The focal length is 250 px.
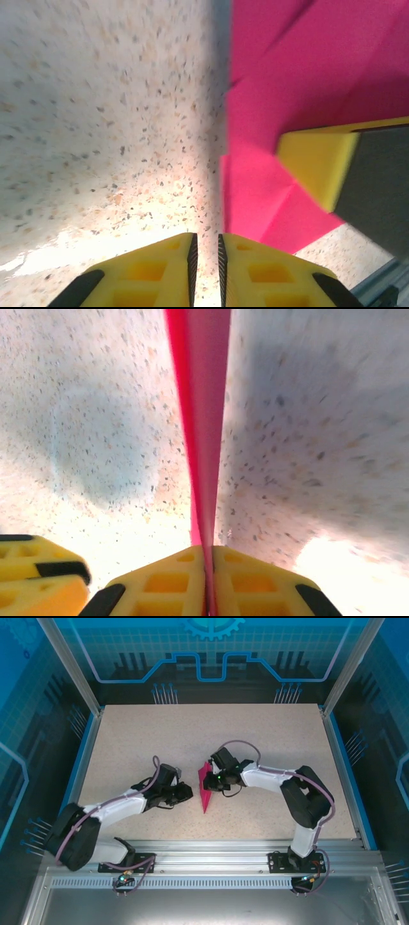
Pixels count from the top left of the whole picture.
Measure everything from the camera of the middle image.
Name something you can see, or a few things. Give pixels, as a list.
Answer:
- paper (203, 405)

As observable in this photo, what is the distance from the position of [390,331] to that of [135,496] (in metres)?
0.159

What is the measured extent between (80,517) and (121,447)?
0.092 meters

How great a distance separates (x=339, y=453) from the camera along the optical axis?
0.101m

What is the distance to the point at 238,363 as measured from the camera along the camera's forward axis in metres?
0.118

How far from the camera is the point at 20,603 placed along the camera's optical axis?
95 millimetres

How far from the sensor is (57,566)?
12.0 centimetres

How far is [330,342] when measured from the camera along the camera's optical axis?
0.096 metres

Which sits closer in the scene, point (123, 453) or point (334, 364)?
point (334, 364)

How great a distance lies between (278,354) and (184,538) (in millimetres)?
115

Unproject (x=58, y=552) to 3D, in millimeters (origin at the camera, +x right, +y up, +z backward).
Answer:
(-75, -45, -127)

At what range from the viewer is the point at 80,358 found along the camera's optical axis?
18.3 centimetres

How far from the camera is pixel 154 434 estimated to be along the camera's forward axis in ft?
0.509

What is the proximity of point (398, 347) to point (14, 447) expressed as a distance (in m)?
0.336

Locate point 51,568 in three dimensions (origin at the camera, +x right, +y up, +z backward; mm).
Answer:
(-74, -50, -120)

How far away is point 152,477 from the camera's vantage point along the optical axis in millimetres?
163

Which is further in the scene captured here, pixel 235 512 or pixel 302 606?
pixel 235 512
